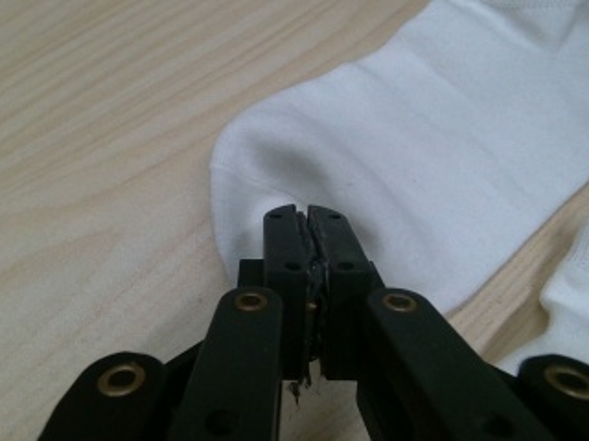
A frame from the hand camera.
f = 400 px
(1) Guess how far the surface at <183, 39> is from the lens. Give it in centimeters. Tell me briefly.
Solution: The distance between the lens and the surface at <183, 39> is 15.2 cm.
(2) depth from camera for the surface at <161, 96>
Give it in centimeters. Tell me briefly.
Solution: From where the picture was taken, the surface at <161, 96> is about 13.9 cm away.
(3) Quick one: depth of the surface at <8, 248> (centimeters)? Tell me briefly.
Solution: Looking through the camera, the surface at <8, 248> is about 11.3 cm away.
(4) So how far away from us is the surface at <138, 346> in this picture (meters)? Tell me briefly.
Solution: Along the camera's viewing axis, the surface at <138, 346> is 0.103 m out.
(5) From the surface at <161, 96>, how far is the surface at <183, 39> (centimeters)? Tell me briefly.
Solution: The 3D distance between the surface at <161, 96> and the surface at <183, 39> comes to 2.9 cm.
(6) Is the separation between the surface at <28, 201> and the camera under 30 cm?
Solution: Yes
